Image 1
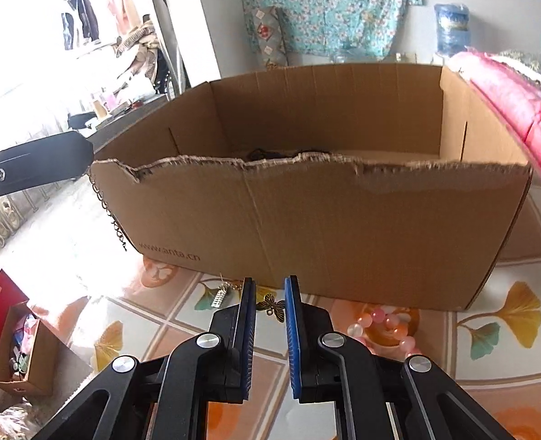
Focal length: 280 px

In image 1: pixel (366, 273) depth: 15.0 cm
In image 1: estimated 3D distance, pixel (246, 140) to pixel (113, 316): 27.4 cm
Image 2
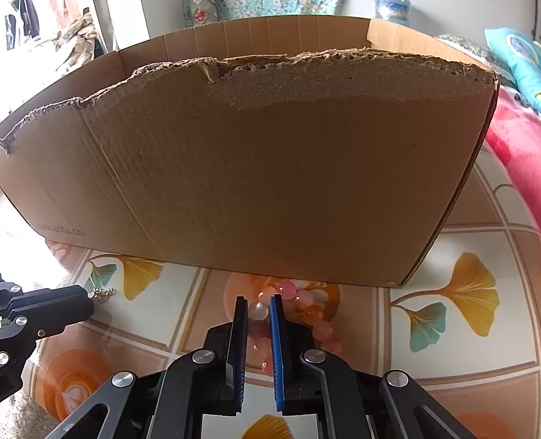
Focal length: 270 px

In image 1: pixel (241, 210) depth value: 14.9 cm
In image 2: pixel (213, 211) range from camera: 10.5 cm
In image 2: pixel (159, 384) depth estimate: 6.2 cm
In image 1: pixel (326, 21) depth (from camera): 167.6 cm
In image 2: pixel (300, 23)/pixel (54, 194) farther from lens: pixel (300, 23)
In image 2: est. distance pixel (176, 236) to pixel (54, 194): 8.6 cm
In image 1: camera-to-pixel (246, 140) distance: 37.0 cm
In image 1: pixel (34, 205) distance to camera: 170.6 cm
